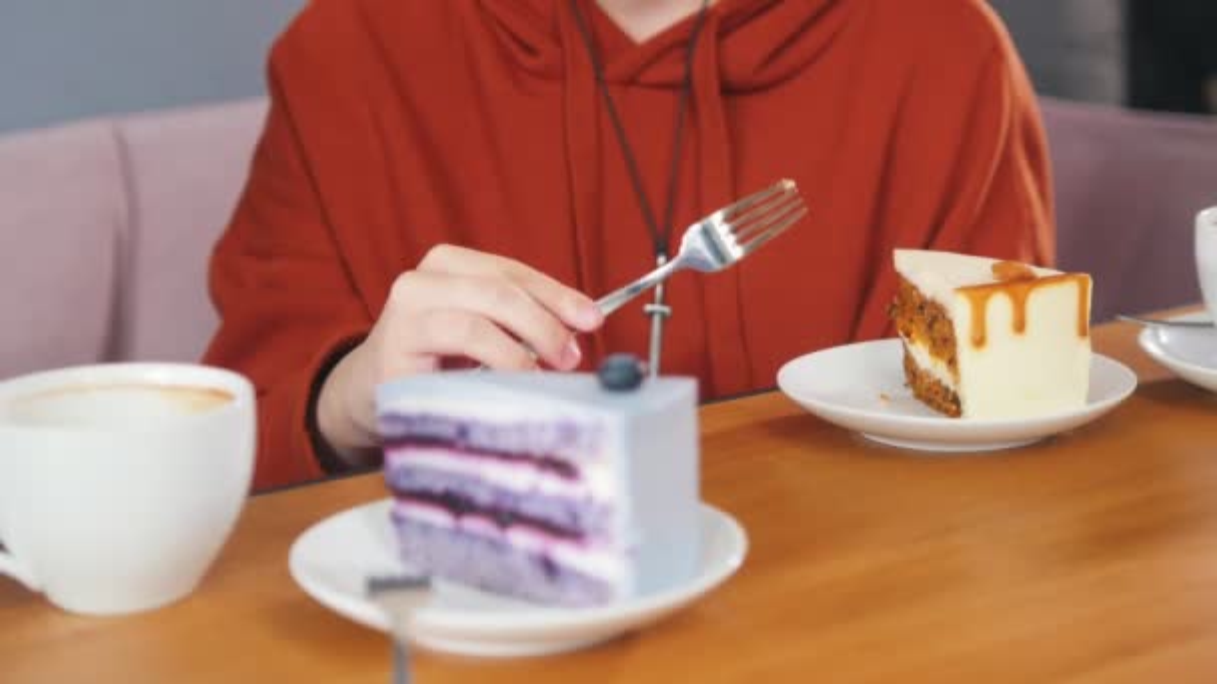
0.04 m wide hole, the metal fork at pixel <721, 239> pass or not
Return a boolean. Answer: True
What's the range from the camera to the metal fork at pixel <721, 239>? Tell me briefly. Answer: It's 1.118 m away.
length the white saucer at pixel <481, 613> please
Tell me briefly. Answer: Roughly 0.151 m at its longest.
